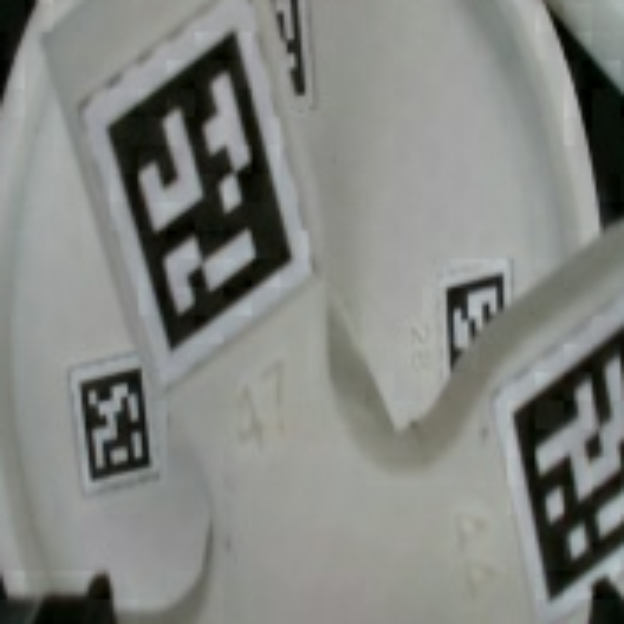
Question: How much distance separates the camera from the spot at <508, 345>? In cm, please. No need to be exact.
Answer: About 9 cm

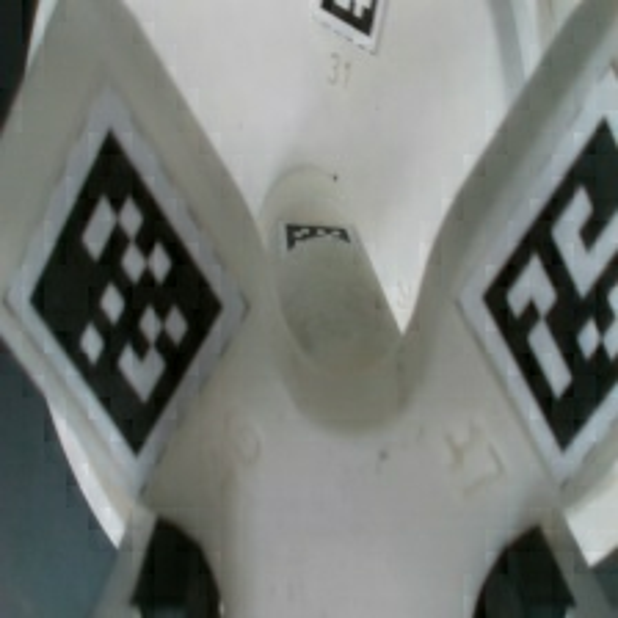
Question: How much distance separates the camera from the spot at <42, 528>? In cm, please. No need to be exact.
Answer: About 19 cm

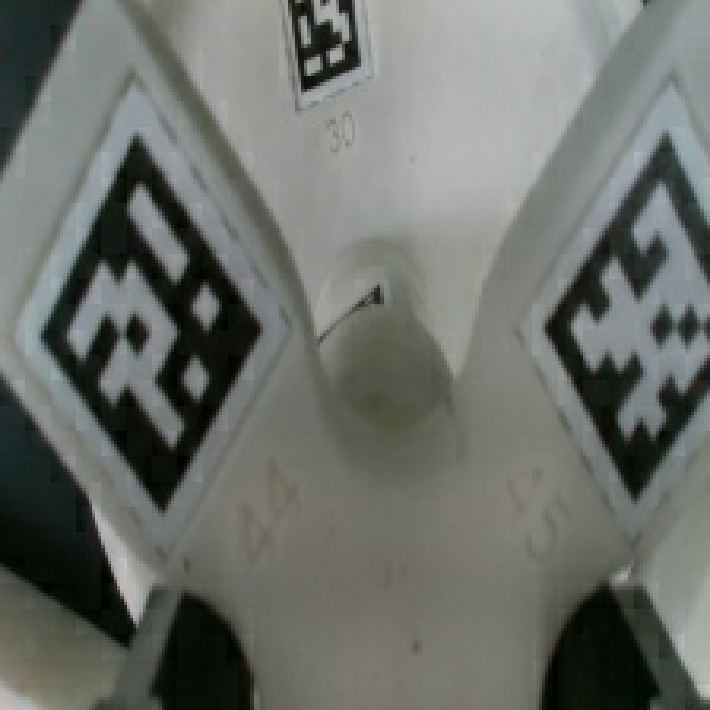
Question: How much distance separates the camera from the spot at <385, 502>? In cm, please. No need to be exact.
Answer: About 7 cm

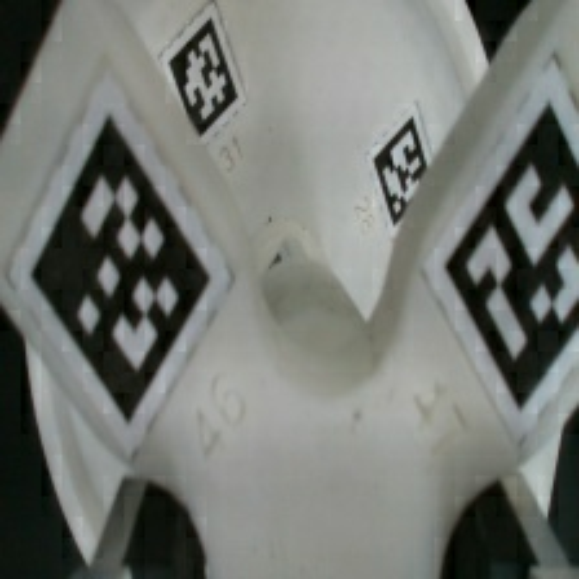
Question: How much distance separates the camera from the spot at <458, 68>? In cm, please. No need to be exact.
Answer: About 17 cm

